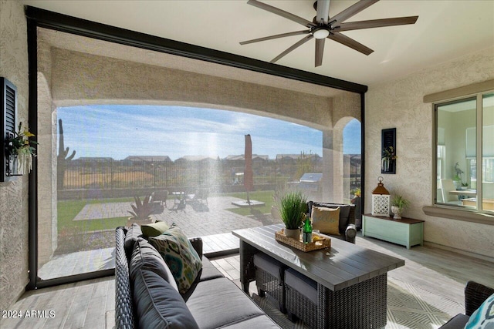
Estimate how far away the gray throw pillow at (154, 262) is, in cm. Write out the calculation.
Edge pixels: (129, 269), (177, 286)
True size ≈ 27.9 cm
Size in pixels = √((177 − 129)² + (286 − 269)²) = 51 px
Focal length ≈ 250 px
Depth = focal length × true size ÷ size in pixels = 250 × 27.9 ÷ 51 = 136.8 cm
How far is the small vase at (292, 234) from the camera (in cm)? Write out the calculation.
Edge pixels: (284, 233), (300, 233)
True size ≈ 16.1 cm
Size in pixels = 300 − 284 = 16 px
Depth = focal length × true size ÷ size in pixels = 250 × 16.1 ÷ 16 = 251.6 cm
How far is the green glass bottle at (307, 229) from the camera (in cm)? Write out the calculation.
Edge pixels: (307, 215), (307, 243)
True size ≈ 25.5 cm
Size in pixels = 243 − 215 = 28 px
Depth = focal length × true size ÷ size in pixels = 250 × 25.5 ÷ 28 = 227.7 cm
